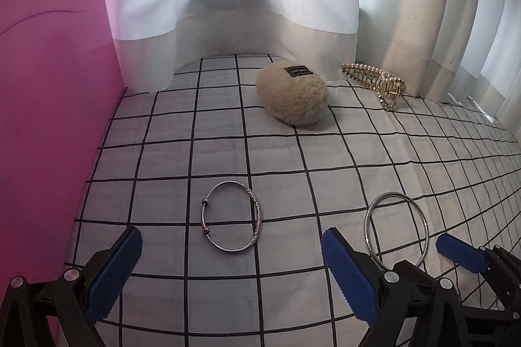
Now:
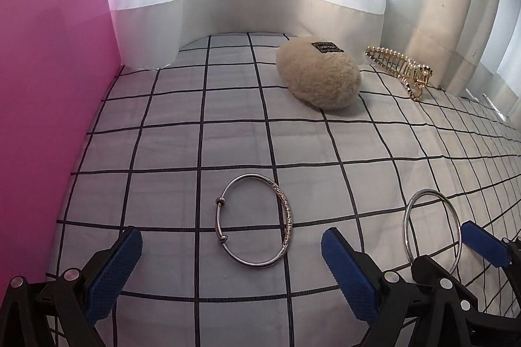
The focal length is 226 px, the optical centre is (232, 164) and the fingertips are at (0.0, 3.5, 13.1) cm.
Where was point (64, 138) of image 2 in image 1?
[80, 152]
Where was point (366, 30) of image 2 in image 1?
[339, 49]
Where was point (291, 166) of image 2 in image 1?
[264, 174]
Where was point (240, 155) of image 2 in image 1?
[222, 166]
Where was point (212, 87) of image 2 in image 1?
[201, 108]
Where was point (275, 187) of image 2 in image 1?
[249, 191]
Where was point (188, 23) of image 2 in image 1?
[181, 48]
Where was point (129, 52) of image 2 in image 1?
[131, 77]
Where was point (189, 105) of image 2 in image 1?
[182, 124]
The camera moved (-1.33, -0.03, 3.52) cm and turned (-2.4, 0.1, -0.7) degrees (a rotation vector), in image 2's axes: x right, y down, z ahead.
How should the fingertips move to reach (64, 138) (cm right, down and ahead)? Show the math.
In image 1: (80, 152)
Lens distortion: too large to triangulate
Depth ~ 12.1 cm
Right of the camera ~ -11.4 cm
Down from the camera ~ -1.7 cm
Offset = (right, down, depth) - fingertips = (-11.4, -1.7, 12.1) - (0.0, 3.5, 13.1) = (-11.4, -5.2, -1.0) cm
Is that point where the fingertips would close? no
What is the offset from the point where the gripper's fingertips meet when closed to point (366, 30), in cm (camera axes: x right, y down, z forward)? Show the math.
In image 1: (339, 49)
Lens distortion: too large to triangulate
Depth ~ 16.7 cm
Right of the camera ~ 13.4 cm
Down from the camera ~ -13.4 cm
Offset = (right, down, depth) - fingertips = (13.4, -13.4, 16.7) - (0.0, 3.5, 13.1) = (13.4, -16.9, 3.6) cm
Is that point where the fingertips would close? no
